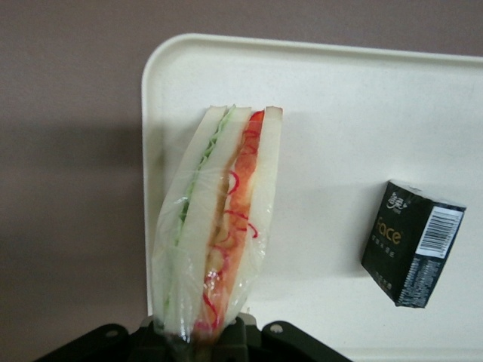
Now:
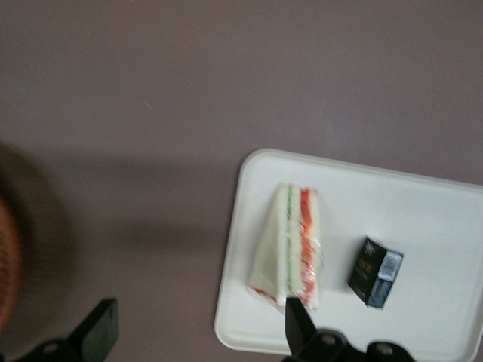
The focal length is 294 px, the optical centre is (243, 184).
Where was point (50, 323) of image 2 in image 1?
out of view
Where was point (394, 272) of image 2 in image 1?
[447, 242]
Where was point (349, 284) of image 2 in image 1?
[363, 265]
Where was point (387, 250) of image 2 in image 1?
[433, 204]
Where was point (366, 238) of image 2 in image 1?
[390, 185]
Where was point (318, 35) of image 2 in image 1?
out of view
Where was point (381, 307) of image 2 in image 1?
[423, 306]
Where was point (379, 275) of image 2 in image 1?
[420, 250]
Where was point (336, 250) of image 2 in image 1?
[337, 210]
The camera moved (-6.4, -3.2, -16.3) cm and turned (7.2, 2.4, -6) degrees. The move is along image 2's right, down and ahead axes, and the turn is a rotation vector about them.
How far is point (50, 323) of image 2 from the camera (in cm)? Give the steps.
Same point in image 1: out of view, so can't triangulate
Depth by eye ≈ 37.1 cm
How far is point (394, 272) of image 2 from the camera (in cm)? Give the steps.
Same point in image 1: (447, 242)
Lens distortion: small
Corrected for the turn = (447, 242) rotated by (-7.2, -2.4, 6) degrees = (427, 300)
Parallax in x = 427 - 394 = 33 px
Pixels from centre = 427 - 243 = 184 px
Depth = (focal length * move right - pixels from centre * move ahead) / parallax = (294 * (-6.4) - 184 * (-16.3)) / 33 = (-1881.6 - (-2999.2)) / 33 = 1117.6 / 33 = 33.9 cm
